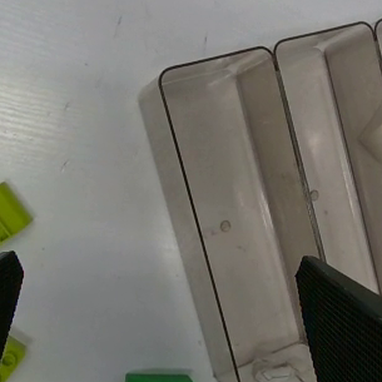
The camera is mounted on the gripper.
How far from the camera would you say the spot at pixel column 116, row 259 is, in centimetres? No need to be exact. 34 centimetres
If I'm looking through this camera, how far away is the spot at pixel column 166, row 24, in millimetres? 352 millimetres
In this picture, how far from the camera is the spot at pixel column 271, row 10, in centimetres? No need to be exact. 38 centimetres
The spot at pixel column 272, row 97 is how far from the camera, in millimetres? 326 millimetres
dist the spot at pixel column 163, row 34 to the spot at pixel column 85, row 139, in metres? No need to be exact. 0.09 metres
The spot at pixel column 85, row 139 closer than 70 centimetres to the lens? Yes
